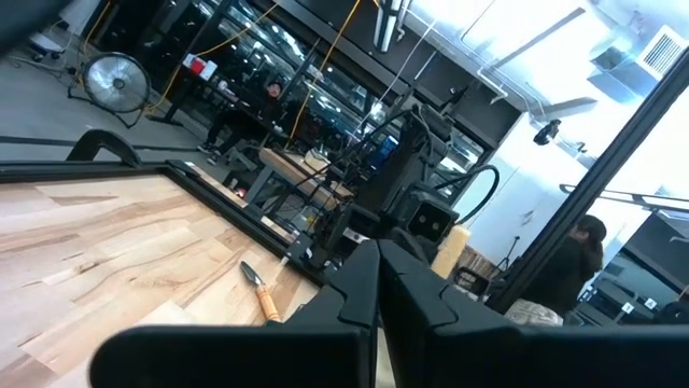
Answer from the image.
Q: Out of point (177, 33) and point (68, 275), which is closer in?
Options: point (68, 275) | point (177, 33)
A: point (68, 275)
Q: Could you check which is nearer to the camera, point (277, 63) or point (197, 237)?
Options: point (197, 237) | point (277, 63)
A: point (197, 237)
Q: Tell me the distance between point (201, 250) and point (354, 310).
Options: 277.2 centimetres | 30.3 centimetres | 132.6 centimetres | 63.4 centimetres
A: 63.4 centimetres
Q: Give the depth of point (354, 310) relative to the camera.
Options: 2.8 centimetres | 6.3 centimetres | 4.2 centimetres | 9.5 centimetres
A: 6.3 centimetres
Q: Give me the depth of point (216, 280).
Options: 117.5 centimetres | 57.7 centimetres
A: 57.7 centimetres
